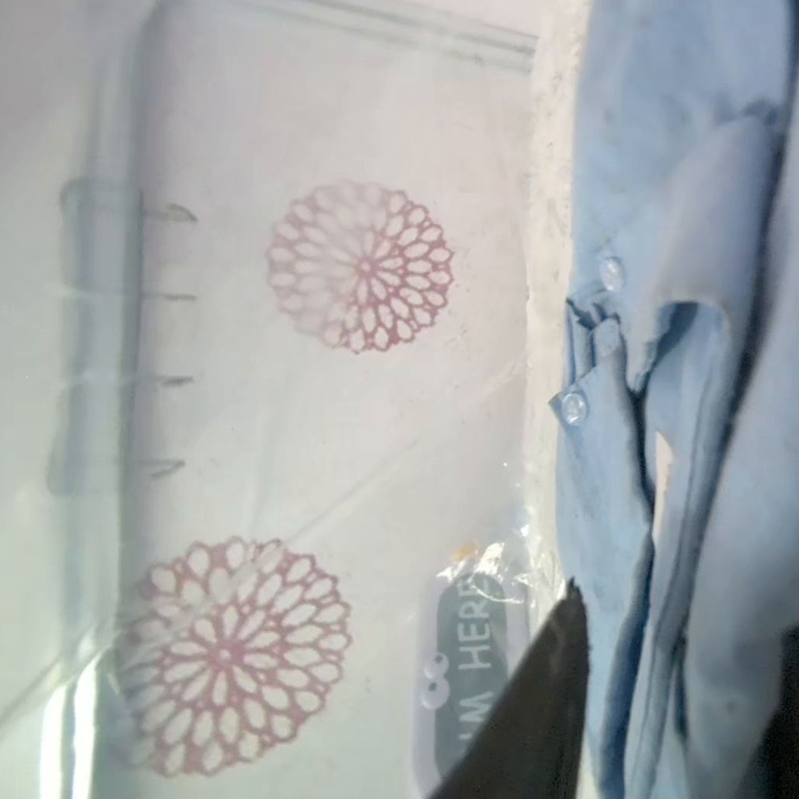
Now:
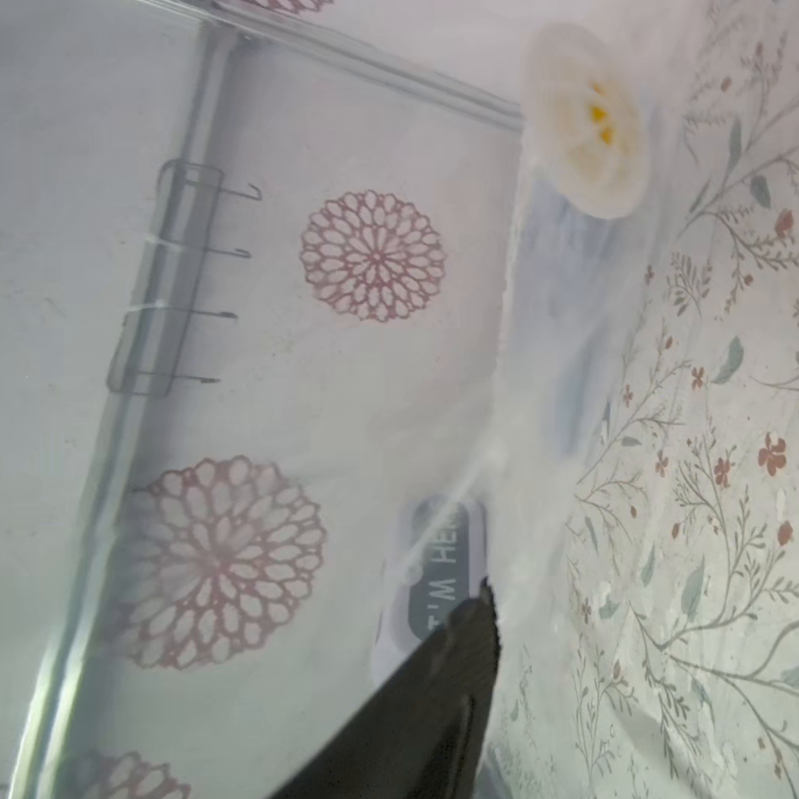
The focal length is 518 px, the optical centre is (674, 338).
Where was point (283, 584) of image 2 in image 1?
[308, 670]
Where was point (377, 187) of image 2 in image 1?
[354, 176]
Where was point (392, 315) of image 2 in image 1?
[395, 340]
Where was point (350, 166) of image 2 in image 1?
[315, 152]
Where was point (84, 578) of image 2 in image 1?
[73, 703]
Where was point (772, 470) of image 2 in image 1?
out of view
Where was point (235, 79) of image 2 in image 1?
[144, 50]
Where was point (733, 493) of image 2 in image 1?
out of view
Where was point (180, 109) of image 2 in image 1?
[77, 106]
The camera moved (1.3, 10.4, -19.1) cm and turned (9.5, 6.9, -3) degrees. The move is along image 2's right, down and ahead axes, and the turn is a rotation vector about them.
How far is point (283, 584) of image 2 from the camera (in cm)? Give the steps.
Match in image 1: (308, 670)
Lens distortion: small, but non-square pixels can throw off triangulation
Depth by eye ~ 61.8 cm
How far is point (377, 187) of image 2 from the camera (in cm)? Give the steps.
Match in image 1: (354, 176)
Lens distortion: small, but non-square pixels can throw off triangulation
Depth by eye ~ 71.8 cm
